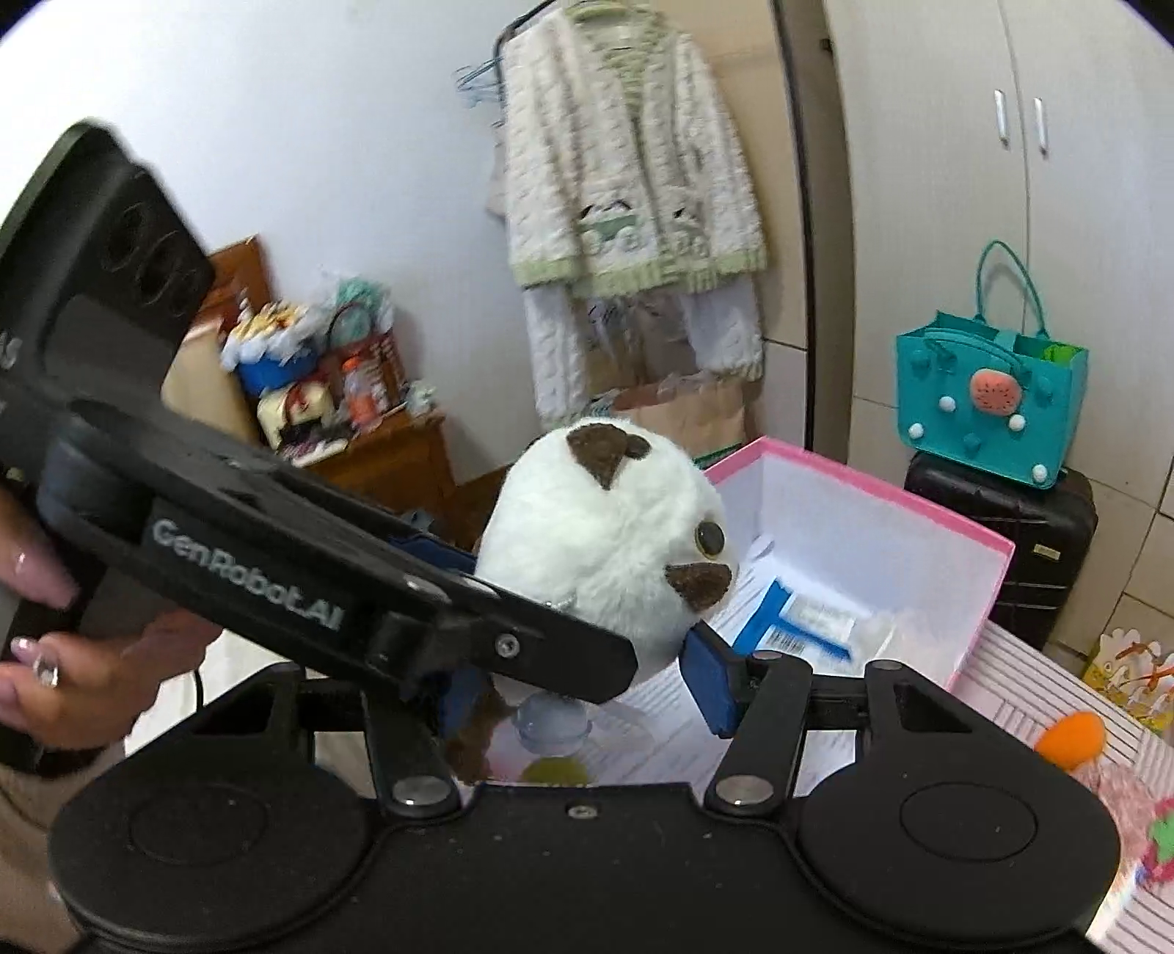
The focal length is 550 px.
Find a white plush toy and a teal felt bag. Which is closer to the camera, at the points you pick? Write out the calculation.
White plush toy: at (605, 528), depth ≈ 12.4 cm
Teal felt bag: at (988, 398), depth ≈ 61.1 cm
Compare the depths: 12.4 < 61.1
Closer: white plush toy
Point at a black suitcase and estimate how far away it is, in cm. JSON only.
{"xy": [1049, 528], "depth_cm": 59.6}
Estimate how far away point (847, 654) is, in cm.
32.4
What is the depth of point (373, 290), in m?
1.273
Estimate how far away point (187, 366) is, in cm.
106.9
